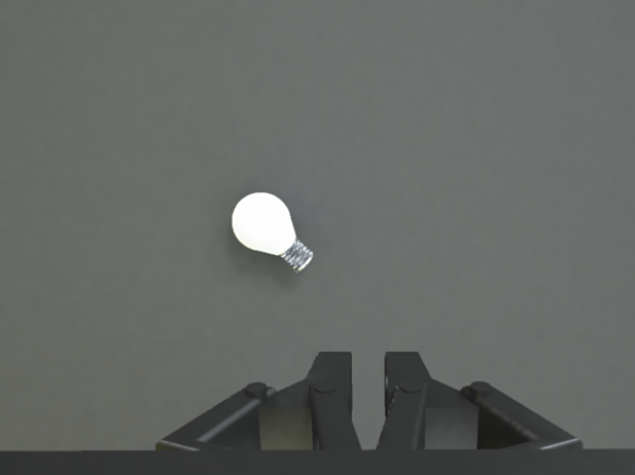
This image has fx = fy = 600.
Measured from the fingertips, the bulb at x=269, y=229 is 11.7 cm away.
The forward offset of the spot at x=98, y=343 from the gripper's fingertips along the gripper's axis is 10.4 cm.
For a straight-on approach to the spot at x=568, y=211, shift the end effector 10.8 cm right and 0.9 cm up.
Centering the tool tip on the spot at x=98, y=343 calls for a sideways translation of 12.0 cm left.
